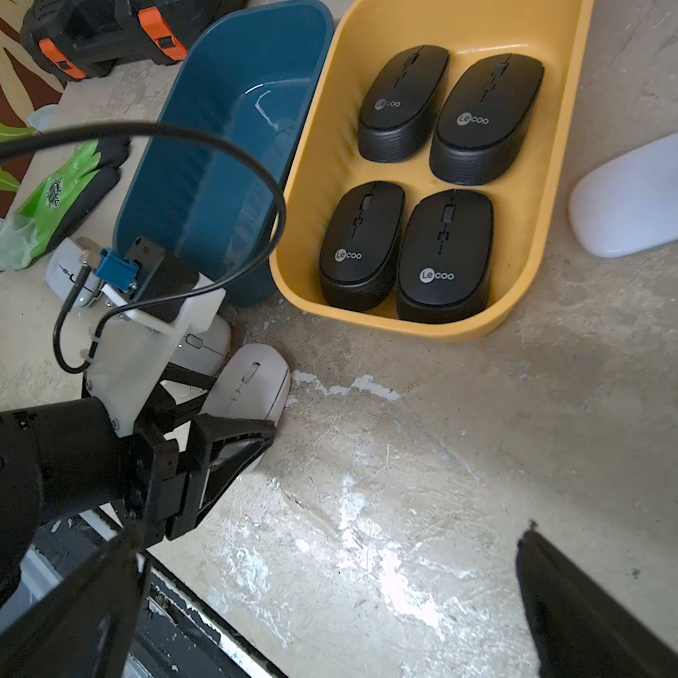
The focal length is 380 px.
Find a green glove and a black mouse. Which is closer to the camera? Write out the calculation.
Green glove: pixel (66, 196), depth ≈ 48.6 cm
Black mouse: pixel (489, 107), depth ≈ 25.1 cm
Comparison: 25.1 < 48.6
Answer: black mouse
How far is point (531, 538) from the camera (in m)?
0.091
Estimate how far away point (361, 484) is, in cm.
26.0
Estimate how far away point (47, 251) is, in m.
0.508
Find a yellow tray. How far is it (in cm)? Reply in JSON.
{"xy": [541, 29], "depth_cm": 26.2}
